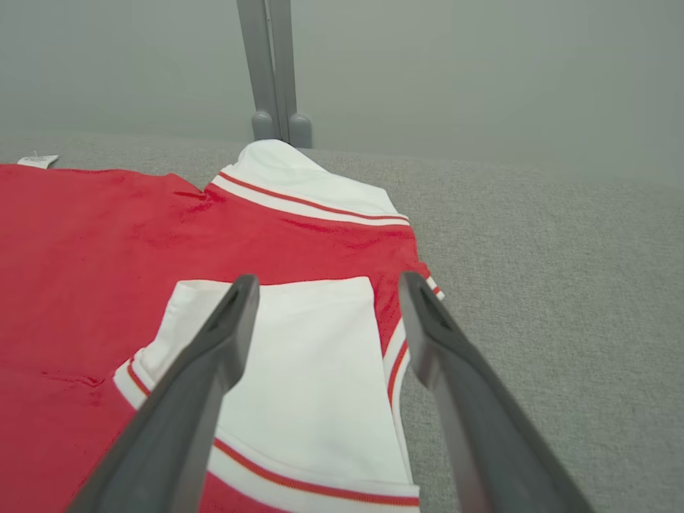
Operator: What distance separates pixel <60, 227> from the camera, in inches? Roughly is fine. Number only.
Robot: 10
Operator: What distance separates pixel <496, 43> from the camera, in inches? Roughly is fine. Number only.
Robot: 19
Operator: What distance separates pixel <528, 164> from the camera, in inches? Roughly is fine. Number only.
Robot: 25
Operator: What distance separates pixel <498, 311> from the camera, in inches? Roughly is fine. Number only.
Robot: 9
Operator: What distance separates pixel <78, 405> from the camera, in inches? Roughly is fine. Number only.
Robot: 7
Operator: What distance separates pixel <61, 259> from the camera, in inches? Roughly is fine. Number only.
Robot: 9
